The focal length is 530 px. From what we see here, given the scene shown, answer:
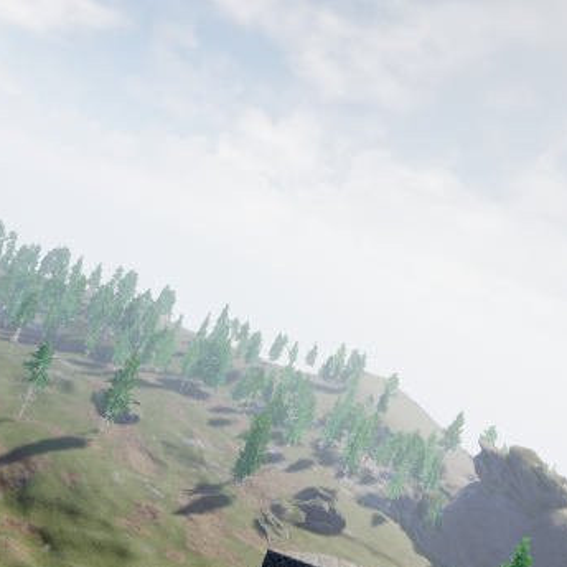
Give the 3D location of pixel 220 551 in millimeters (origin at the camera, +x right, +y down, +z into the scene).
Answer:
(-8772, 32451, 70292)

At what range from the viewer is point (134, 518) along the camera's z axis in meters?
69.4

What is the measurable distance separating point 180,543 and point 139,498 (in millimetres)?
9592

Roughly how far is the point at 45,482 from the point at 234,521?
89.8 feet

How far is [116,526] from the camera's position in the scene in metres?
65.8

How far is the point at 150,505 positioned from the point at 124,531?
326 inches

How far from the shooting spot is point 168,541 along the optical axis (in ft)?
222

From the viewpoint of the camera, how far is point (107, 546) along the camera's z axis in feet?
202

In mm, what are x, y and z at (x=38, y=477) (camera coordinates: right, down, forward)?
(-32122, 24447, 68508)

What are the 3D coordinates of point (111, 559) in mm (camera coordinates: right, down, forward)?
(-19313, 29286, 59893)

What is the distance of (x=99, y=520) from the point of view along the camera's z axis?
217ft

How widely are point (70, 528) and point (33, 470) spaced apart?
10.6 m

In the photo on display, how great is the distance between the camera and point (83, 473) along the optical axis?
73014mm

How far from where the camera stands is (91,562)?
58.3 meters

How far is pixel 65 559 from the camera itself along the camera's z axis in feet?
189

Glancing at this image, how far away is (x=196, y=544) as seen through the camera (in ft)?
227
